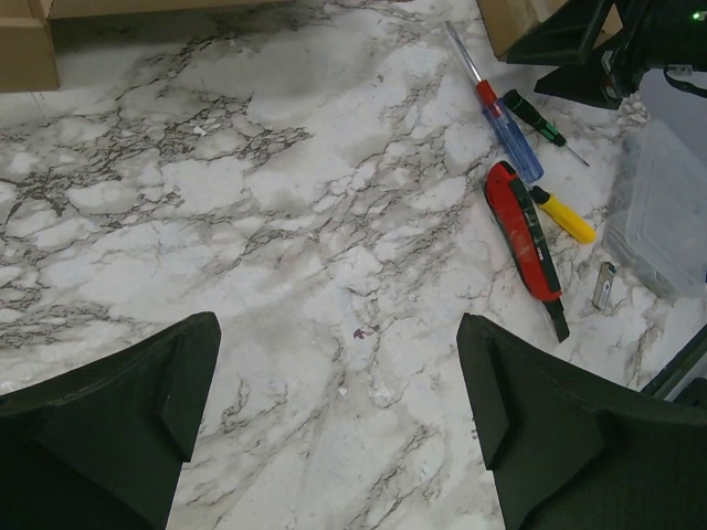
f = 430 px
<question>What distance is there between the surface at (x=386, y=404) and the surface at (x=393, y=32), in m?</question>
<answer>0.359 metres</answer>
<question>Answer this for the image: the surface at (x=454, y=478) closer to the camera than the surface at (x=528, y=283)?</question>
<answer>yes</answer>
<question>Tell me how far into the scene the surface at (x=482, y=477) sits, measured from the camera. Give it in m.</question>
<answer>0.371 metres</answer>
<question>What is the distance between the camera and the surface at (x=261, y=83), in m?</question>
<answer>0.354 metres</answer>
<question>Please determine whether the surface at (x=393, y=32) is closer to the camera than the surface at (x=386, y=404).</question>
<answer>no</answer>
